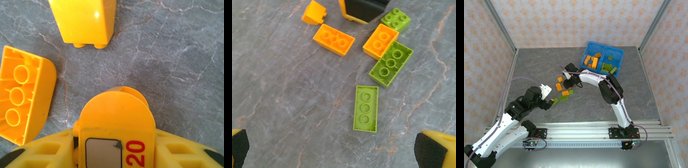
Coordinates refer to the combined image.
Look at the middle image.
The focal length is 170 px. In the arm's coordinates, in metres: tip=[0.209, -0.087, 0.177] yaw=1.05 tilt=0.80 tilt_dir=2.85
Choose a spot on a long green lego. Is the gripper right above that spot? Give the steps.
Long green lego: at (366, 108)
Going straight down, the gripper lands at: (359, 133)
Gap right in the image ≈ 0.013 m
Gap up in the image ≈ 0.034 m
Image right, in the arm's axes = (cos(yaw), sin(yaw)) = (cos(1.05), sin(1.05)) = (0.498, 0.867)
Image up, in the arm's axes = (-sin(yaw), cos(yaw)) = (-0.867, 0.498)
Move = gap right × image right + gap up × image up = 0.013 × (0.498, 0.867) + 0.034 × (-0.867, 0.498) = (-0.023, 0.028) m
Target = tip + move = (0.209, -0.087) + (-0.023, 0.028) = (0.186, -0.059) m
Length of the move = √((-0.023)² + 0.028²) = 0.036 m
Lined up (within 0.02 m)? 0.036 ≥ 0.02, so no
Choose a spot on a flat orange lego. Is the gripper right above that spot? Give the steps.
Flat orange lego: at (380, 41)
Going straight down, the gripper lands at: (359, 133)
Gap right in the image ≈ 0.042 m
Gap up in the image ≈ 0.132 m
Image right, in the arm's axes = (cos(yaw), sin(yaw)) = (cos(1.05), sin(1.05)) = (0.498, 0.867)
Image up, in the arm's axes = (-sin(yaw), cos(yaw)) = (-0.867, 0.498)
Move = gap right × image right + gap up × image up = 0.042 × (0.498, 0.867) + 0.132 × (-0.867, 0.498) = (-0.094, 0.102) m
Target = tip + move = (0.209, -0.087) + (-0.094, 0.102) = (0.115, 0.015) m
Length of the move = √((-0.094)² + 0.102²) = 0.139 m
Lined up (within 0.02 m)? 0.139 ≥ 0.02, so no
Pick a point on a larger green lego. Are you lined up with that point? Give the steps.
Larger green lego: at (391, 62)
Going straight down, the gripper lands at: (359, 133)
Gap right in the image ≈ 0.054 m
Gap up in the image ≈ 0.098 m
Image right, in the arm's axes = (cos(yaw), sin(yaw)) = (cos(1.05), sin(1.05)) = (0.498, 0.867)
Image up, in the arm's axes = (-sin(yaw), cos(yaw)) = (-0.867, 0.498)
Move = gap right × image right + gap up × image up = 0.054 × (0.498, 0.867) + 0.098 × (-0.867, 0.498) = (-0.058, 0.096) m
Target = tip + move = (0.209, -0.087) + (-0.058, 0.096) = (0.151, 0.009) m
Length of the move = √((-0.058)² + 0.096²) = 0.112 m
Lined up (within 0.02 m)? 0.112 ≥ 0.02, so no
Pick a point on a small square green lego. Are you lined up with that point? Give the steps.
Small square green lego: at (396, 19)
Going straight down, the gripper lands at: (359, 133)
Gap right in the image ≈ 0.068 m
Gap up in the image ≈ 0.167 m
Image right, in the arm's axes = (cos(yaw), sin(yaw)) = (cos(1.05), sin(1.05)) = (0.498, 0.867)
Image up, in the arm's axes = (-sin(yaw), cos(yaw)) = (-0.867, 0.498)
Move = gap right × image right + gap up × image up = 0.068 × (0.498, 0.867) + 0.167 × (-0.867, 0.498) = (-0.111, 0.142) m
Target = tip + move = (0.209, -0.087) + (-0.111, 0.142) = (0.098, 0.055) m
Length of the move = √((-0.111)² + 0.142²) = 0.180 m
Lined up (within 0.02 m)? 0.180 ≥ 0.02, so no
